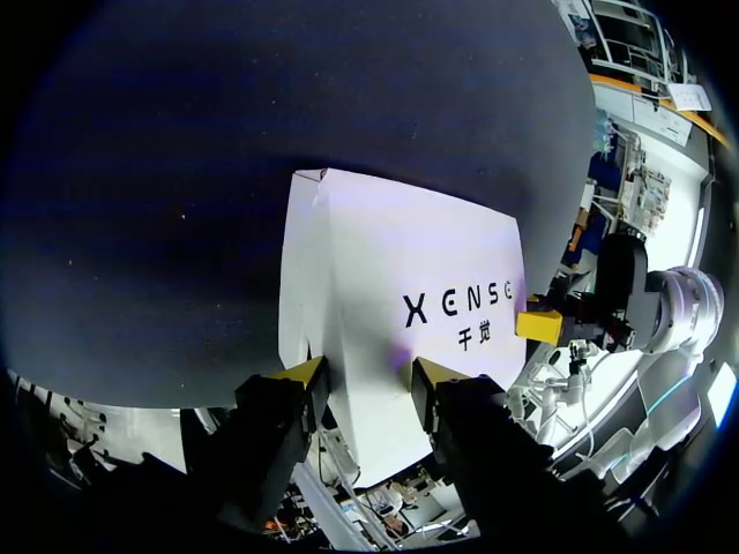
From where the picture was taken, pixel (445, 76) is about 0.138 meters away.
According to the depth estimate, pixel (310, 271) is 0.106 meters from the camera.
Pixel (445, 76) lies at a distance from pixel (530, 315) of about 0.198 meters.
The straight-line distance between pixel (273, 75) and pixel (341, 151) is 0.065 meters.
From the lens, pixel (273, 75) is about 0.092 meters away.
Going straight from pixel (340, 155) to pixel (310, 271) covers 0.078 meters.
